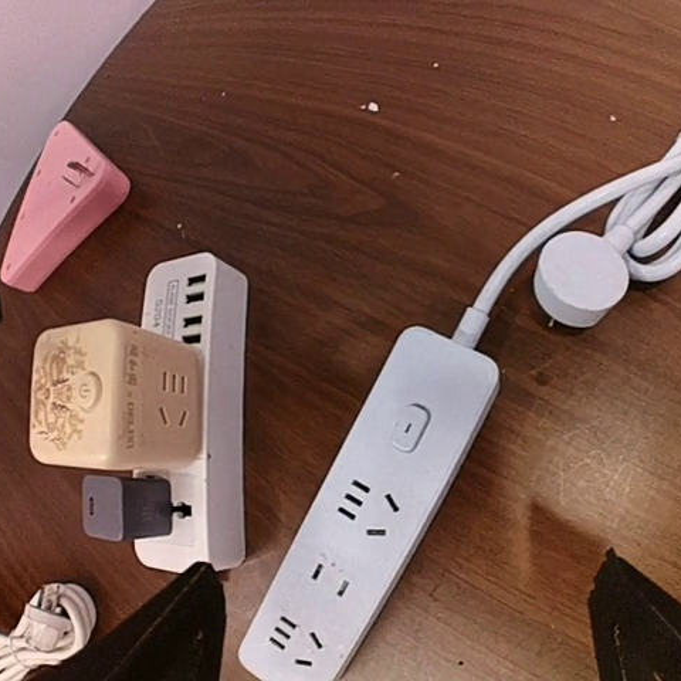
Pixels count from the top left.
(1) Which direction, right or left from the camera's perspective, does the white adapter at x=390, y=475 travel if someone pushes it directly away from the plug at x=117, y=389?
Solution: right
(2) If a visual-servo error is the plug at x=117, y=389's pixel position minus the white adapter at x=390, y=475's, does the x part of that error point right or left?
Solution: left
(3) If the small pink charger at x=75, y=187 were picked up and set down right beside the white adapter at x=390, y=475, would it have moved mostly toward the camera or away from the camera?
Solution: toward the camera
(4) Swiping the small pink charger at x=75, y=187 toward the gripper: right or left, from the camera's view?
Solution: right
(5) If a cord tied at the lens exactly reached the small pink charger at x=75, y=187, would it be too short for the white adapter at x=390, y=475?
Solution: no
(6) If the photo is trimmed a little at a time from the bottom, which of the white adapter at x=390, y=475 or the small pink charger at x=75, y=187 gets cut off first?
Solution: the white adapter
